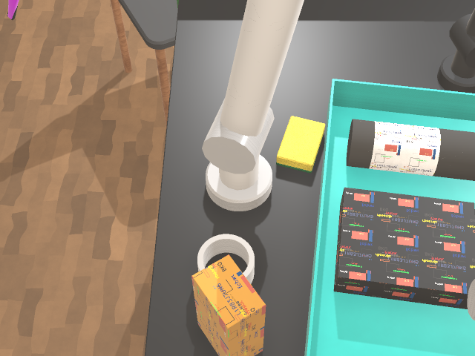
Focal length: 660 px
the spot at pixel (293, 143) to the sponge at (300, 144) dist = 0.6 inches.
depth at the box at (229, 309) = 35.4 inches.
nearer of the spot at pixel (238, 120) and the spot at pixel (222, 193) = The spot at pixel (238, 120).
the sponge at (300, 144) depth = 49.2 inches.
depth of the spot at pixel (346, 302) = 42.8 inches.
the spot at pixel (260, 139) distance from lens = 42.2 inches.
deeper object, the spot at pixel (263, 310) vs the spot at pixel (293, 143) = The spot at pixel (293, 143).
